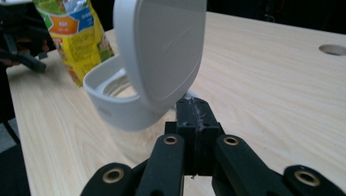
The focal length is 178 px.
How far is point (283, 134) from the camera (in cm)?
21.3
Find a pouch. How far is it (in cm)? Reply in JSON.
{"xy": [70, 33], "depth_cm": 26.8}
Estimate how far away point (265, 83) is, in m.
0.29
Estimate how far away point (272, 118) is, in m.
0.23
